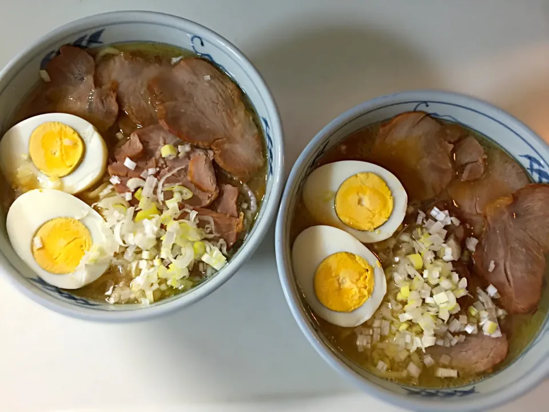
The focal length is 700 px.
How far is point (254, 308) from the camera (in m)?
0.372
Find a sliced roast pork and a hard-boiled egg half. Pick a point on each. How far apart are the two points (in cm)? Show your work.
Sliced roast pork: pixel (209, 114), depth ≈ 37.8 cm
Hard-boiled egg half: pixel (59, 238), depth ≈ 35.6 cm
Difference in the image plane ≈ 9.9 cm
Depth difference = 37.8 - 35.6 = 2.2 cm
Distance = √(difference in the image plane² + depth difference²) = √(9.9² + 2.2²) = 10.1 cm
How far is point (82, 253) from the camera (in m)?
0.356
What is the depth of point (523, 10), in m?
0.400
